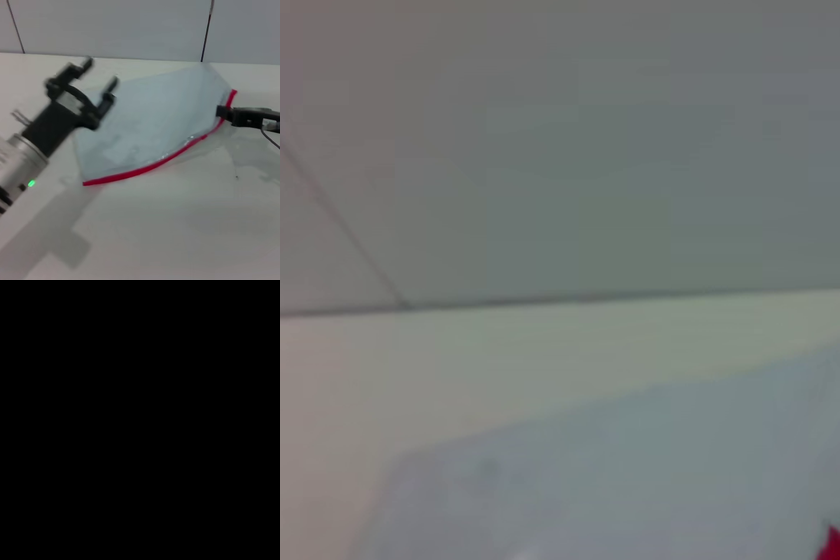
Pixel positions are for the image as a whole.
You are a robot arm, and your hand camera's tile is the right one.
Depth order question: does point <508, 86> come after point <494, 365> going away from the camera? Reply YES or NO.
NO
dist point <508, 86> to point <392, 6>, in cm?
Approx. 7.1 centimetres
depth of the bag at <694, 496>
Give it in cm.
Approx. 38.1 centimetres
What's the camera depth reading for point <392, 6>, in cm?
Approx. 43.8 centimetres
